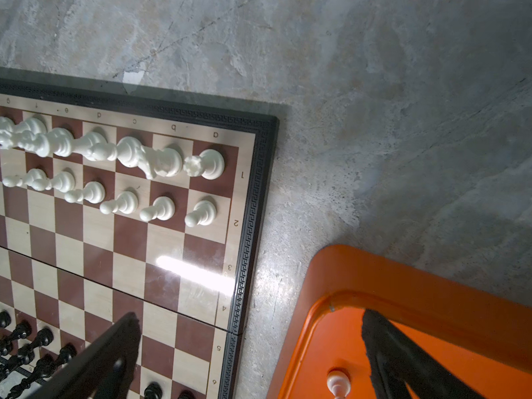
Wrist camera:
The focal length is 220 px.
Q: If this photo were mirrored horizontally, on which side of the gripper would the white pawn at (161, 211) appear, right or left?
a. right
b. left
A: a
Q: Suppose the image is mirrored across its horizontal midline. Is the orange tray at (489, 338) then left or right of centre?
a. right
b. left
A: a
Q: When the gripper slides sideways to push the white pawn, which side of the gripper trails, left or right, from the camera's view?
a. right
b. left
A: a
